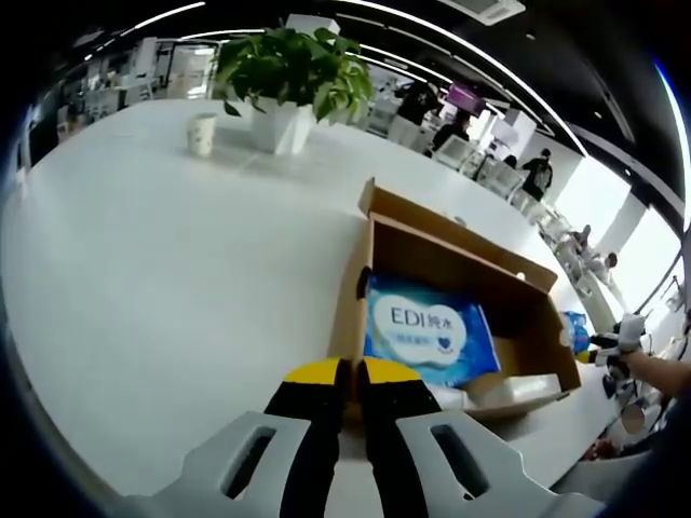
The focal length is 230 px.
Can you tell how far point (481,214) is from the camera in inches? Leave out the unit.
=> 25.3
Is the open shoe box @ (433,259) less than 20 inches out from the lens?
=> yep
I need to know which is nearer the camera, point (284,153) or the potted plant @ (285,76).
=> potted plant @ (285,76)
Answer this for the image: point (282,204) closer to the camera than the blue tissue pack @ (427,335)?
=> nope
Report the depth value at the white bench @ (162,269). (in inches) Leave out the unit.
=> 7.2
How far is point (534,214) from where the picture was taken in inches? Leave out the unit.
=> 114.4
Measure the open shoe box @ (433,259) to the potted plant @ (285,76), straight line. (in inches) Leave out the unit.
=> 15.6
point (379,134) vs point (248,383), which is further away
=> point (379,134)
